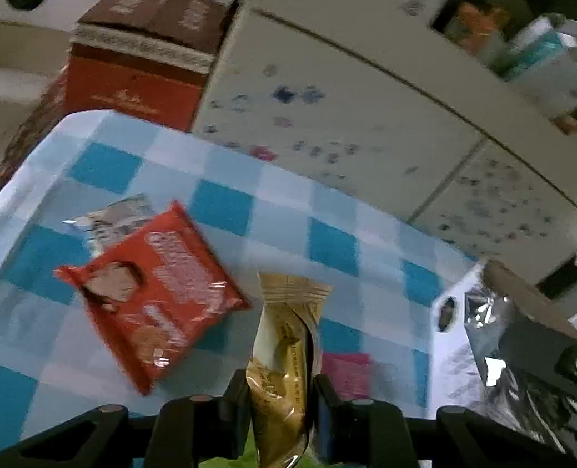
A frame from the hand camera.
Say the depth of the spot at pixel (56, 298). I need it in metres. Tell me briefly.
Answer:
The z-distance from the camera to the spot at pixel (56, 298) is 0.243 meters.
Estimate depth: the desk at pixel (227, 205). I need it in metres. Tell me briefly.
Answer:
The distance between the lens and the desk at pixel (227, 205) is 0.365 meters.
quick q: the spot at pixel (173, 366) farther from cam than the spot at pixel (159, 426)?
Answer:
Yes.
From the camera, how far is the gold packet at pixel (286, 372), in metres? Tell me briefly.
Answer:
The camera is separated from the gold packet at pixel (286, 372) by 0.121 meters.
Looking at this photo, would you say the spot at pixel (461, 415) is nearer to the camera than the spot at pixel (477, 30)?
Answer:
Yes.
Let me know the depth of the spot at pixel (557, 51). I need it in metres. Tell me briefly.
Answer:
The distance between the lens and the spot at pixel (557, 51) is 0.302 meters.
Depth reading at the spot at pixel (128, 303), in metres? Tell me briefly.
Answer:
The camera sees the spot at pixel (128, 303) at a depth of 0.232 meters.
